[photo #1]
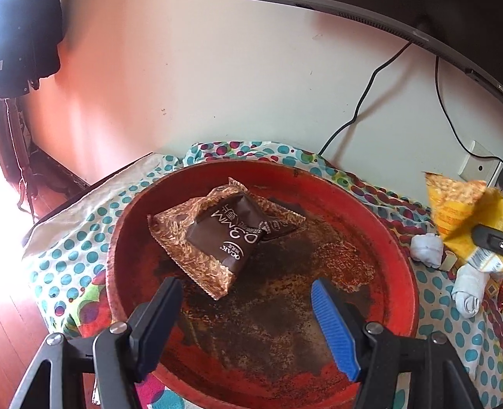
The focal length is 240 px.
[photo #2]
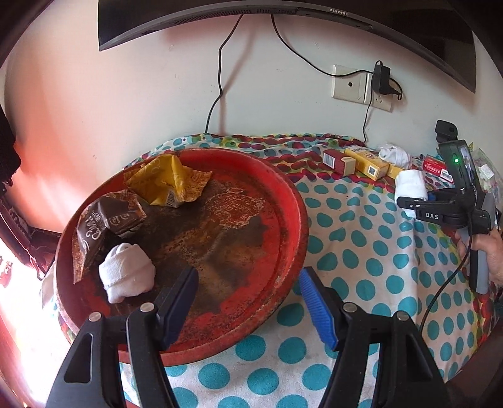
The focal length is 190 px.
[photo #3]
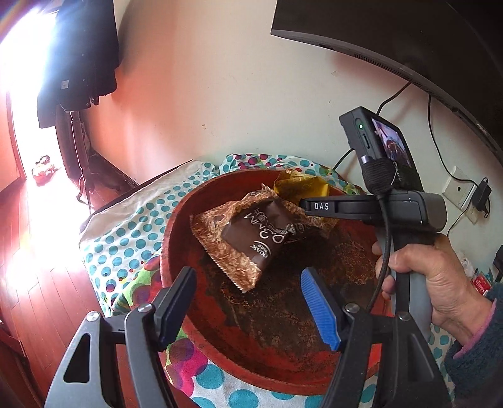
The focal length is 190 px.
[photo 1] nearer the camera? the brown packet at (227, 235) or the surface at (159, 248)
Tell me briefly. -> The brown packet at (227, 235) is the nearer one.
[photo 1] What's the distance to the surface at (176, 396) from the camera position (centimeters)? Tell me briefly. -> Estimated at 13.0 cm.
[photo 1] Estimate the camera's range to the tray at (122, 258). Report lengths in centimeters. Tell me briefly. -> Somewhere near 19.0 cm.
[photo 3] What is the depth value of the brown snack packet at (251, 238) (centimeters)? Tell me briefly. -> 18.3 cm, roughly.
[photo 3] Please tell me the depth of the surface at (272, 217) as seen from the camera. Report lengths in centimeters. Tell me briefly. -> Approximately 20.2 cm.
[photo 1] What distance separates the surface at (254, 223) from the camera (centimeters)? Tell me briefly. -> 21.4 cm.
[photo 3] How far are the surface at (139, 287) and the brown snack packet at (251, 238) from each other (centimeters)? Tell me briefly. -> Best guess: 13.4 cm.
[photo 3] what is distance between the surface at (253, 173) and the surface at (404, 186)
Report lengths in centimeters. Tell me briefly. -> Close to 24.0 cm.
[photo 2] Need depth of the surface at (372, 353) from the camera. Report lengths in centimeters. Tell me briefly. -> It's 11.5 cm away.
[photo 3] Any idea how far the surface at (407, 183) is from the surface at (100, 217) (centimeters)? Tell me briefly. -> Just about 58.5 cm.
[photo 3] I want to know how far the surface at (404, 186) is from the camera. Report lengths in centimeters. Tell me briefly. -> Close to 10.5 cm.
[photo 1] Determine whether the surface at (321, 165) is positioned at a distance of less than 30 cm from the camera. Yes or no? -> no
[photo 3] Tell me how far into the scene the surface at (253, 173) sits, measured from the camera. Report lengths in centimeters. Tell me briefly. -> Somewhere near 31.6 cm.
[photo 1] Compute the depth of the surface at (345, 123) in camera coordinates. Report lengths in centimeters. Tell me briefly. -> 44.0 cm from the camera.
